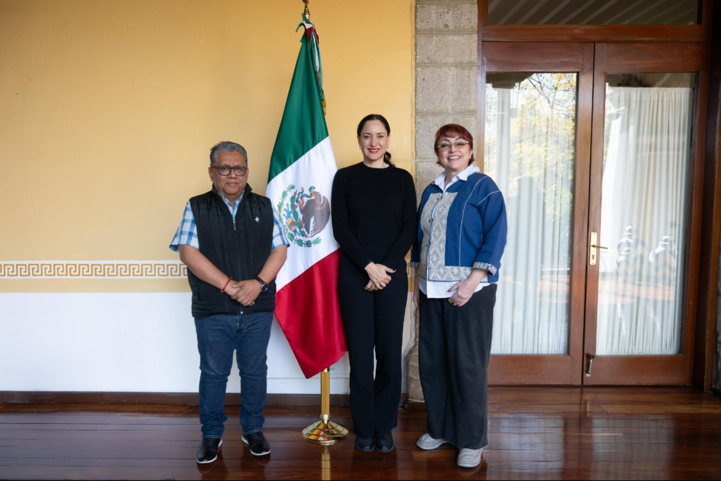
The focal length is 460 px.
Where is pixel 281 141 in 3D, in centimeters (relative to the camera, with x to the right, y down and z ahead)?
(-42, -52, 246)

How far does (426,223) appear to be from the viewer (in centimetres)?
220

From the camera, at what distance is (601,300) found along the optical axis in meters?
3.15

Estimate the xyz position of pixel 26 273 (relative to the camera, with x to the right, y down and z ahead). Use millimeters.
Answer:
(-2062, 206, 2869)

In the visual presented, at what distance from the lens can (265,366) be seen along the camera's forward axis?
2334 millimetres

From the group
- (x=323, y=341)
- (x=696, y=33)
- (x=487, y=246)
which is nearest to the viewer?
(x=487, y=246)

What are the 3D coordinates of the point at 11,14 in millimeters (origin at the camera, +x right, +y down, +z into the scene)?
(-2090, -1353, 2783)

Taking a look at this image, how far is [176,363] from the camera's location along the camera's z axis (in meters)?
2.89

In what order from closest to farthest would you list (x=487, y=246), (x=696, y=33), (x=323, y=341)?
(x=487, y=246) → (x=323, y=341) → (x=696, y=33)

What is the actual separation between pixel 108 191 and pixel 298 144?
1286 millimetres

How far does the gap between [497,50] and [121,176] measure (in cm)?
247

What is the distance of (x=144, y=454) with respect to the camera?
7.43ft

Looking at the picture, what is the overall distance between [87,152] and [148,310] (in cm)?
103

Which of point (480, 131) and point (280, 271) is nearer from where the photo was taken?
point (280, 271)

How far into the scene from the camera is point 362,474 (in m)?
2.08

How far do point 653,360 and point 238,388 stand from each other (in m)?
2.73

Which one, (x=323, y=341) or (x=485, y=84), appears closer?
(x=323, y=341)

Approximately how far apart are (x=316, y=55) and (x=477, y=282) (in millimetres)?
1410

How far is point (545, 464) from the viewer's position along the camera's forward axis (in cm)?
217

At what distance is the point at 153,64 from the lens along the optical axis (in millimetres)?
2783

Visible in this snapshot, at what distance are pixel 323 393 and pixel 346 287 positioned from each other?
67 cm

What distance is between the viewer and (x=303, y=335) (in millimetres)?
2500
